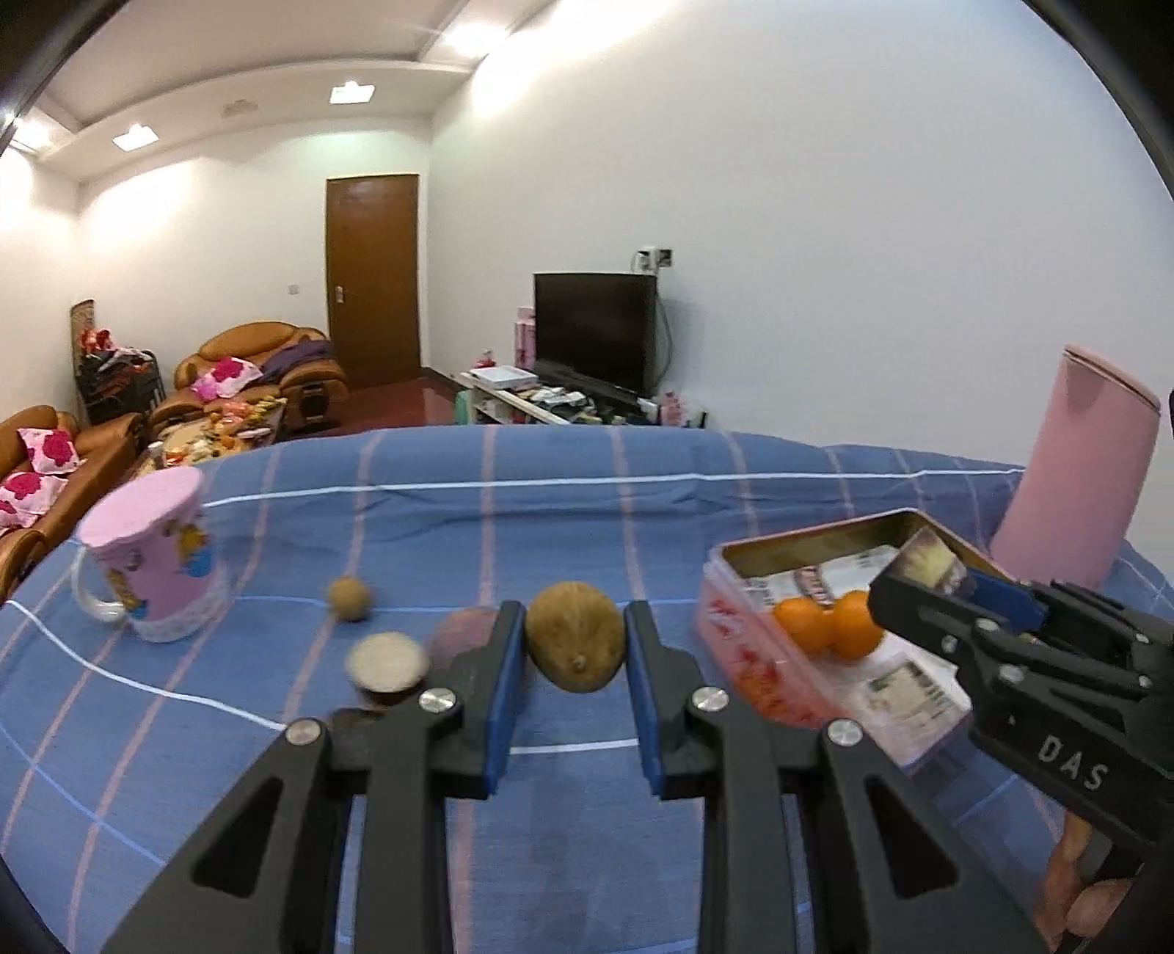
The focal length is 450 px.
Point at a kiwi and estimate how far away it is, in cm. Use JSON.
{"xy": [577, 647], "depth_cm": 10.3}
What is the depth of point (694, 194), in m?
1.260
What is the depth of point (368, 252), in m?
3.331
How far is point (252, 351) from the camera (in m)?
2.710
